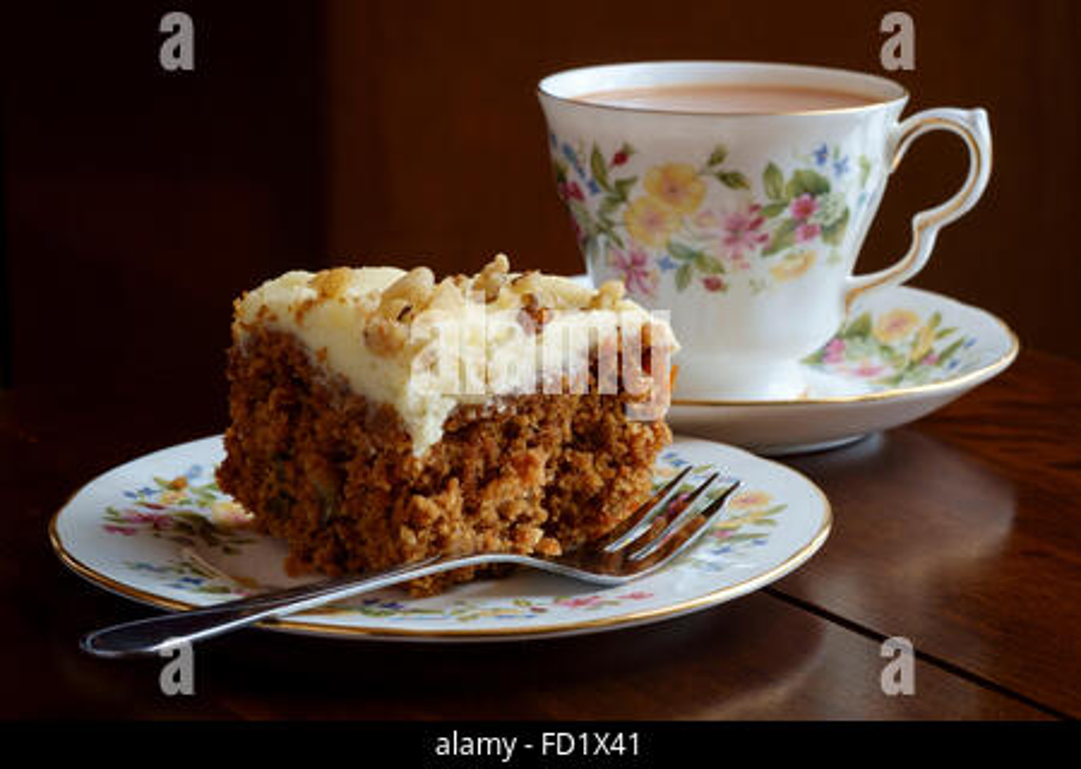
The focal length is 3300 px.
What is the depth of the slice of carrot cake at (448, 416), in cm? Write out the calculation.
Edges: (226, 427), (671, 396)
Real span ≈ 9.1 cm
Span in pixels = √((671 − 226)² + (427 − 396)²) = 446 px
Distance = focal length × real span / span in pixels = 3300 × 9.1 / 446 = 67.3 cm
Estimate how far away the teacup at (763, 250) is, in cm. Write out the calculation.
Edges: (554, 173), (991, 173)
Real span ≈ 10.2 cm
Span in pixels = 991 − 554 = 437 px
Distance = focal length × real span / span in pixels = 3300 × 10.2 / 437 = 77.0 cm
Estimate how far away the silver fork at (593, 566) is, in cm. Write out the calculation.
Edges: (97, 657), (743, 483)
Real span ≈ 13.2 cm
Span in pixels = √((743 − 97)² + (657 − 483)²) = 669 px
Distance = focal length × real span / span in pixels = 3300 × 13.2 / 669 = 65.1 cm
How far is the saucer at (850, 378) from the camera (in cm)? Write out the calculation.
Edges: (670, 420), (1019, 343)
Real span ≈ 8.5 cm
Span in pixels = √((1019 − 670)² + (420 − 343)²) = 357 px
Distance = focal length × real span / span in pixels = 3300 × 8.5 / 357 = 78.6 cm
